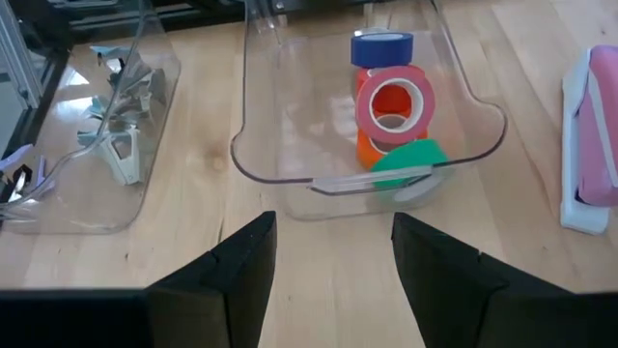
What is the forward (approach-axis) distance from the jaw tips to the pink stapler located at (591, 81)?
About 179 mm

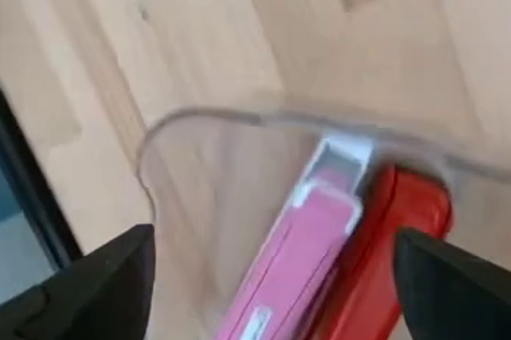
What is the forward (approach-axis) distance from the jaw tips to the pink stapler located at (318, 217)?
About 123 mm

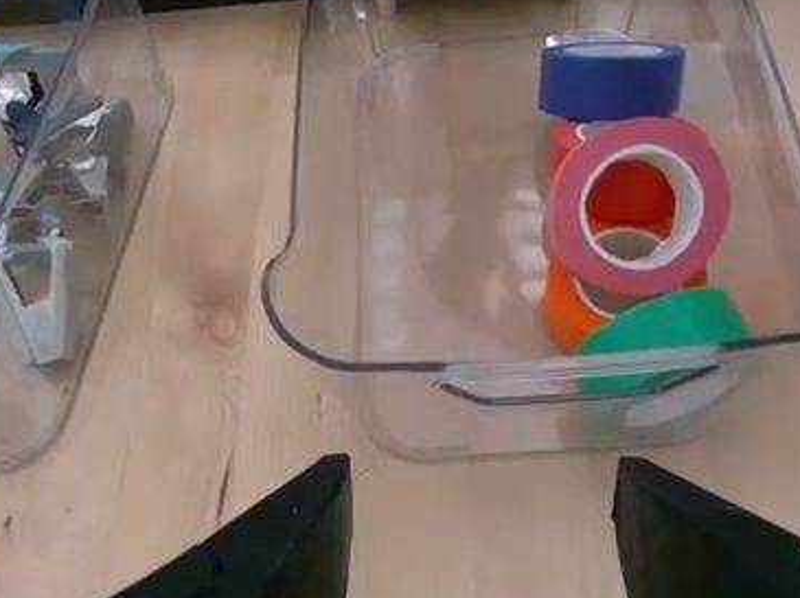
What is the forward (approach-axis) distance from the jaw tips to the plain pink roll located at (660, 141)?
About 164 mm

